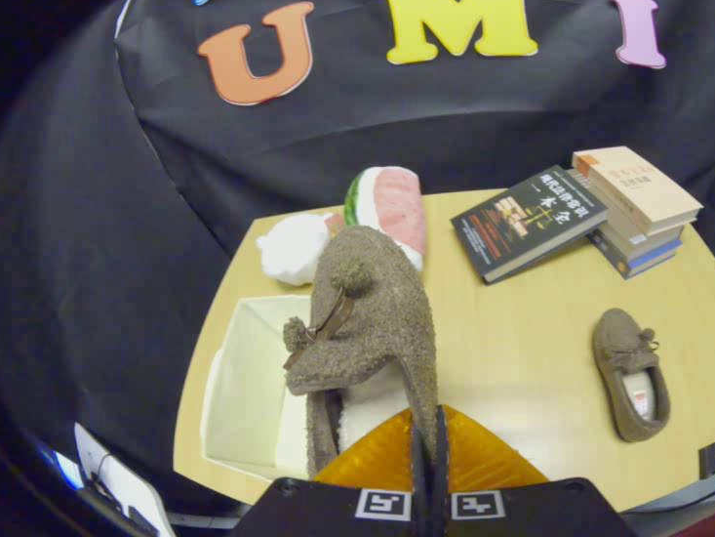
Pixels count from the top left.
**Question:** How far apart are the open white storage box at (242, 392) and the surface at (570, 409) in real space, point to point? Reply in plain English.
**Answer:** Measured point to point, the open white storage box at (242, 392) and the surface at (570, 409) are 470 millimeters apart.

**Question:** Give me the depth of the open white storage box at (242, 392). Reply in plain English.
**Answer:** The estimated depth of the open white storage box at (242, 392) from the camera is 417 millimeters.

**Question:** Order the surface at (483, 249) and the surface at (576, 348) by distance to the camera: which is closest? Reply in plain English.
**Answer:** For the surface at (483, 249) versus the surface at (576, 348), closer to the camera is the surface at (576, 348).

